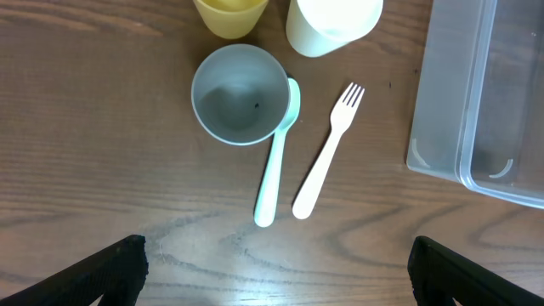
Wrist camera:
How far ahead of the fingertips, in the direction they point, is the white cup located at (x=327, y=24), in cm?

17.5 cm

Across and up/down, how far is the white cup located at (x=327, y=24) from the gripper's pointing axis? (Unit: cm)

Right: 4.4 cm; up: 6.8 cm

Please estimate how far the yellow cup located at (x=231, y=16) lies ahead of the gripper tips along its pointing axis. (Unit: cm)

17.3 cm

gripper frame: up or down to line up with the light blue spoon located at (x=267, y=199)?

Down

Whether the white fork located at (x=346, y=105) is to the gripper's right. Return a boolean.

True

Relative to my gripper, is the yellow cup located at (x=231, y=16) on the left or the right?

Left

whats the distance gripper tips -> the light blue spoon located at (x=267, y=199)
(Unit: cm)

20.5 cm

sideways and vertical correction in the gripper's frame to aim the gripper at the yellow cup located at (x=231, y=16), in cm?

Left: 3.3 cm; up: 7.4 cm

